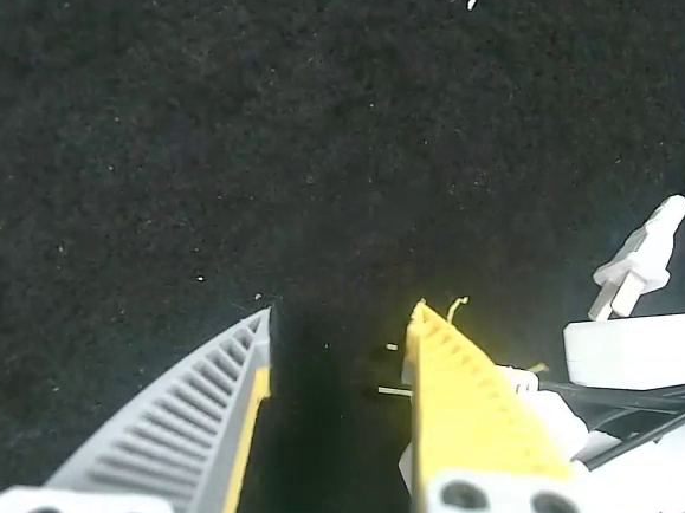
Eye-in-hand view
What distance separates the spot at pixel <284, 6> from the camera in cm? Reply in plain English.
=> It's about 15.2 cm away.
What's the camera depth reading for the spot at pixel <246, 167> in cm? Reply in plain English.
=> The depth is 15.0 cm.
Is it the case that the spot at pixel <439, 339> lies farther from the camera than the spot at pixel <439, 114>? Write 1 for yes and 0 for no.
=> 0
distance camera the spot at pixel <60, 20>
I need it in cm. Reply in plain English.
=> Looks like 13.5 cm.
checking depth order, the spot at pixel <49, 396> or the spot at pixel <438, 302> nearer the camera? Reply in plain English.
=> It looks like the spot at pixel <49, 396> is nearer.
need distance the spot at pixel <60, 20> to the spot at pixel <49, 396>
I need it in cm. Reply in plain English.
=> Best guess: 9.6 cm.
